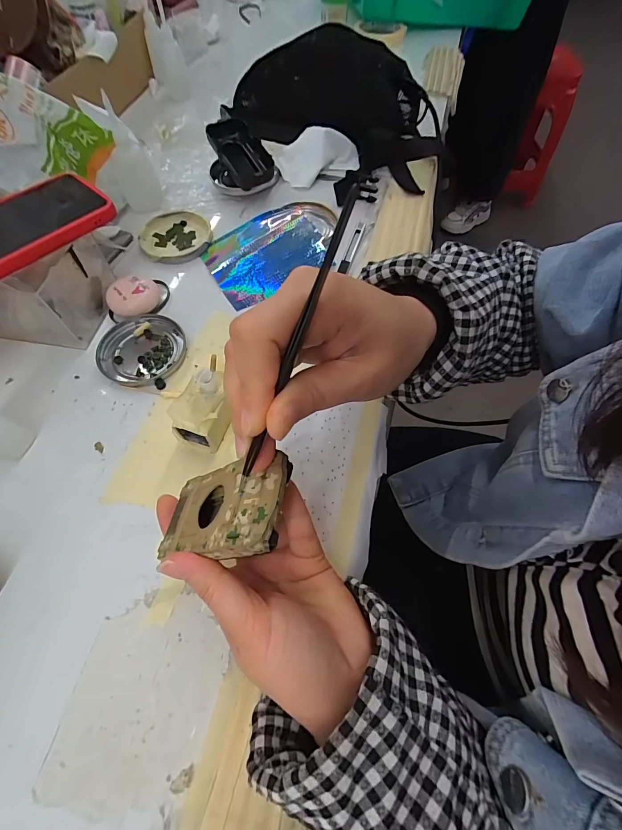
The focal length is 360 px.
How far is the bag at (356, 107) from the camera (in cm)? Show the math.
Edge pixels: (238, 82), (441, 155)
True span ≈ 29.3 cm
Span in the image = √((441 − 238)² + (155 − 82)²) = 216 px
Depth = focal length × true span / span in the image = 360 × 29.3 / 216 = 48.8 cm
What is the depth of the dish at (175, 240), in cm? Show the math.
Edge pixels: (138, 237), (212, 237)
True span ≈ 8.5 cm
Span in the image = 212 − 138 = 74 px
Depth = focal length × true span / span in the image = 360 × 8.5 / 74 = 41.4 cm
